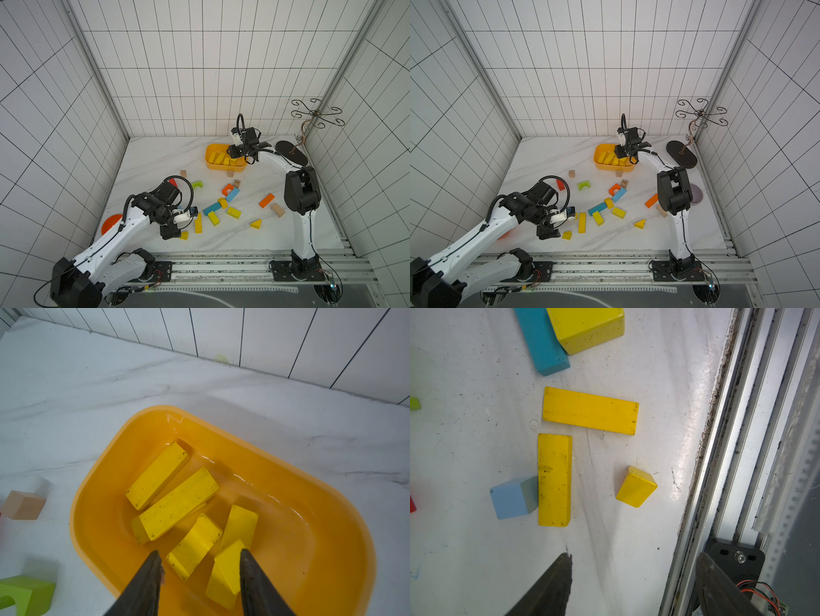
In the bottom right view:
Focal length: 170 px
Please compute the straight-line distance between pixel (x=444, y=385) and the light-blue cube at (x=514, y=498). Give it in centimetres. 12.5 cm
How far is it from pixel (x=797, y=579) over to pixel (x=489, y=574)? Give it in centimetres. 37.5 cm
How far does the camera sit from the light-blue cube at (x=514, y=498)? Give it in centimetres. 16.6 cm
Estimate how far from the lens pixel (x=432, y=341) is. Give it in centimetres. 17.7 cm
